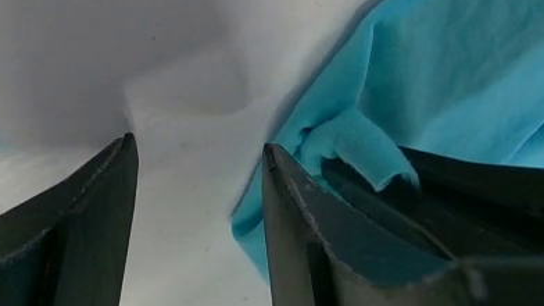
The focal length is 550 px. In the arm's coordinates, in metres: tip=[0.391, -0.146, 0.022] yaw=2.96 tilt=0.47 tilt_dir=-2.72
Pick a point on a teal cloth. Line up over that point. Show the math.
Teal cloth: pixel (516, 53)
Spot straight below the gripper: (183, 125)
Gap right in the image ≈ 0.125 m
Gap up in the image ≈ -0.001 m
Image right, in the arm's axes = (cos(yaw), sin(yaw)) = (cos(2.96), sin(2.96)) = (-0.984, 0.181)
Image up, in the arm's axes = (-sin(yaw), cos(yaw)) = (-0.181, -0.984)
Move = gap right × image right + gap up × image up = 0.125 × (-0.984, 0.181) + (-0.001) × (-0.181, -0.984) = (-0.123, 0.024) m
Goal = tip + move = (0.391, -0.146) + (-0.123, 0.024) = (0.268, -0.122) m
Length of the move = √((-0.123)² + 0.024²) = 0.125 m
Lined up already (within 0.02 m)? 0.125 ≥ 0.02, so no
